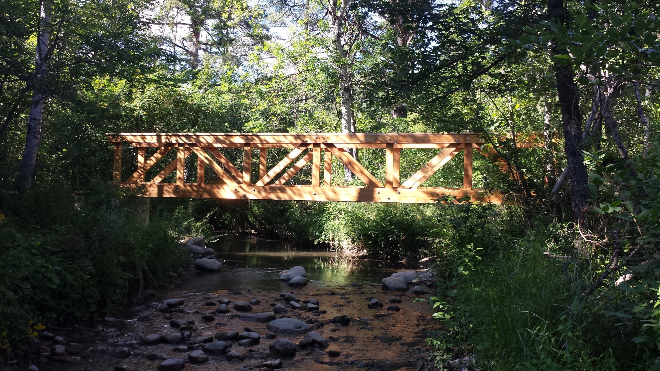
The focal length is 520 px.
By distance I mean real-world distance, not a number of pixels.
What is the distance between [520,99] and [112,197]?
20.4 ft

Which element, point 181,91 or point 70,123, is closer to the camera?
point 70,123

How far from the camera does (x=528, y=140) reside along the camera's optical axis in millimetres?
7275

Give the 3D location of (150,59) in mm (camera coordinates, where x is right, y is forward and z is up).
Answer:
(-2697, 7814, 1905)

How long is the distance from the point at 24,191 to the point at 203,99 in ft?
24.2

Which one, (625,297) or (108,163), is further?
(108,163)

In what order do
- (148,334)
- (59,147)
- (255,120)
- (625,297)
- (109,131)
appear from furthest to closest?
1. (255,120)
2. (109,131)
3. (59,147)
4. (148,334)
5. (625,297)

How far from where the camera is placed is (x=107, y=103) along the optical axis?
998cm

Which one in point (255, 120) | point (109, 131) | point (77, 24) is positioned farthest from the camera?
point (255, 120)

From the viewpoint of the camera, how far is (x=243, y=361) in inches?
183

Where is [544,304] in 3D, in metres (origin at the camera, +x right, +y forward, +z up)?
(1.58, 3.83, -0.88)

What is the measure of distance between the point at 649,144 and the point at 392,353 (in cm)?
340

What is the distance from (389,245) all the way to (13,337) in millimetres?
7876

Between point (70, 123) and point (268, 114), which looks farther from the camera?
point (268, 114)

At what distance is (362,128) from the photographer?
16782mm

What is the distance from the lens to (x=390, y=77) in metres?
7.74

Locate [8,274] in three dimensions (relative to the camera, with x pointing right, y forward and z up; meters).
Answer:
(-2.63, 4.25, -0.73)

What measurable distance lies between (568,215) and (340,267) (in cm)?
477

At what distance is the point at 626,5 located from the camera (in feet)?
8.34

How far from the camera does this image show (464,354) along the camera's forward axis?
439 cm

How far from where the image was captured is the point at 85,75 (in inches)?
254

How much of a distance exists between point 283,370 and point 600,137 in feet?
12.0

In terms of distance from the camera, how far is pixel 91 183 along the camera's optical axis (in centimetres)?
751
